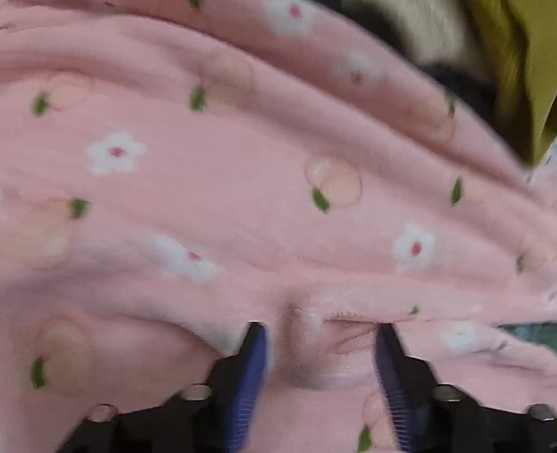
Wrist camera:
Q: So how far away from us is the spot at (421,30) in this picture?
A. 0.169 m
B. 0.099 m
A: A. 0.169 m
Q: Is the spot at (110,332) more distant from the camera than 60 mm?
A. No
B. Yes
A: B. Yes
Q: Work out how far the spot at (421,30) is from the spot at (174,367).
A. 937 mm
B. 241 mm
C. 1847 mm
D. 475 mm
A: B. 241 mm
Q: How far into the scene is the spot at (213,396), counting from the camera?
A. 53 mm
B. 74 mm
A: B. 74 mm
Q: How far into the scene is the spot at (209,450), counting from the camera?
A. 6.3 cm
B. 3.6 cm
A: A. 6.3 cm
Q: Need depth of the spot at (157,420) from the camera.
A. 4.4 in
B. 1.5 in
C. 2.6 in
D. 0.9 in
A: C. 2.6 in
